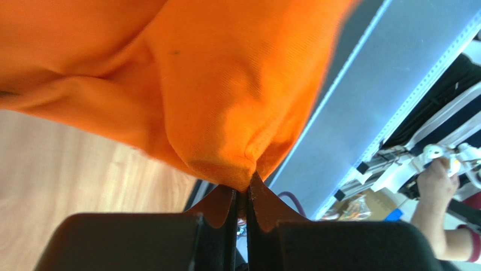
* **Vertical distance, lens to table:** 15.5 centimeters
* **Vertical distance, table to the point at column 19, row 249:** 0.0 centimeters
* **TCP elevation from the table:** 8.2 centimeters
